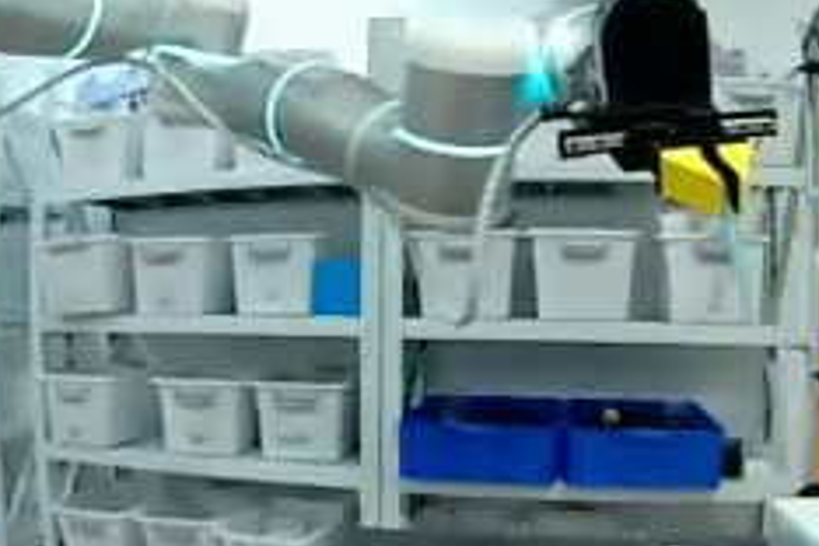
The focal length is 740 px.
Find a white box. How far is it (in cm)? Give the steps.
Position in the image: (582, 267)
Edge pixels: (537, 274), (631, 274)
Size in the image = 631 - 537 = 94 px
Real size ≈ 24.6 cm
Distance from the camera = focal length * real size / size in the image = 740 * 24.6 / 94 = 193.7 cm
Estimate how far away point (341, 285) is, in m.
2.037
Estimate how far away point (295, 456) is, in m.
2.125
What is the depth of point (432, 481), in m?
1.939
